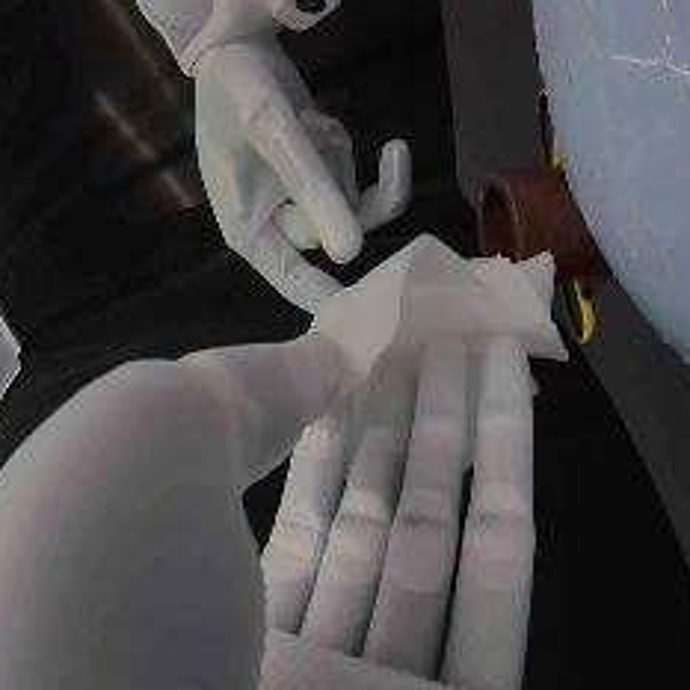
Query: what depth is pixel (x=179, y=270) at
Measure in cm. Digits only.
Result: 114.9
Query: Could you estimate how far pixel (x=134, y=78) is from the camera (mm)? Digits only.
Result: 881
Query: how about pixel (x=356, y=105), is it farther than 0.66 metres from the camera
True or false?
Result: true
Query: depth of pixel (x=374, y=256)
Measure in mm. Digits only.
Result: 979
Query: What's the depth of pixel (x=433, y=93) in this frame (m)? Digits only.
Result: 1.000
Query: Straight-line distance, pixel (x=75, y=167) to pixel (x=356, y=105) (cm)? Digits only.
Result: 79.5
